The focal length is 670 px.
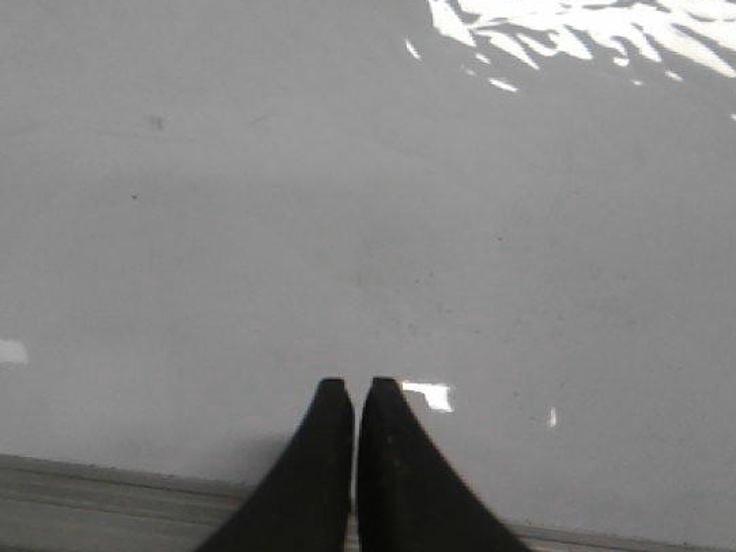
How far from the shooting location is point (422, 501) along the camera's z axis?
79 mm

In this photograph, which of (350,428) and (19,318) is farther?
(19,318)

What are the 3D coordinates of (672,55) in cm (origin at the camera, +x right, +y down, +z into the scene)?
(7.4, -5.4, 16.2)

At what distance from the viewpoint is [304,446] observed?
0.090 meters

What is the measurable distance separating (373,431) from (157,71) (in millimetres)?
105

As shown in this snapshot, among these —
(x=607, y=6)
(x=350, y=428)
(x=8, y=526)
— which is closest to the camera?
(x=350, y=428)

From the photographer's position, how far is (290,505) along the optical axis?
77 mm

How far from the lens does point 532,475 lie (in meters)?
0.150

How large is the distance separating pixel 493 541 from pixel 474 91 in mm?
110

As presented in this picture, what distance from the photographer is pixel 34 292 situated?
0.499ft

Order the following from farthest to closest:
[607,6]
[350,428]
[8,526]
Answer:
[607,6] → [8,526] → [350,428]

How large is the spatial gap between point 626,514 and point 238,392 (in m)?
0.088

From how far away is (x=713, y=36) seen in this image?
0.536ft

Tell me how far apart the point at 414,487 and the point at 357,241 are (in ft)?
0.260

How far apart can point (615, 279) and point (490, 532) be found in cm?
9.3

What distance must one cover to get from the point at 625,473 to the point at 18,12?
17.4cm

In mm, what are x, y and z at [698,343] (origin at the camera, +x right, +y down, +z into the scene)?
(73, 15, 151)

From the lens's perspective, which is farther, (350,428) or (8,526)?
(8,526)

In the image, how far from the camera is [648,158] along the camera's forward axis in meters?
0.159

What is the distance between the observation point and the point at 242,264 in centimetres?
15.3

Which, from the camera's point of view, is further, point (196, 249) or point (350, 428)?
point (196, 249)

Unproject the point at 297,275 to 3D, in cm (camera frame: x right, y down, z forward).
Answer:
(-1.6, 0.0, 15.2)

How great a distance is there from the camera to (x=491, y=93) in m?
0.155
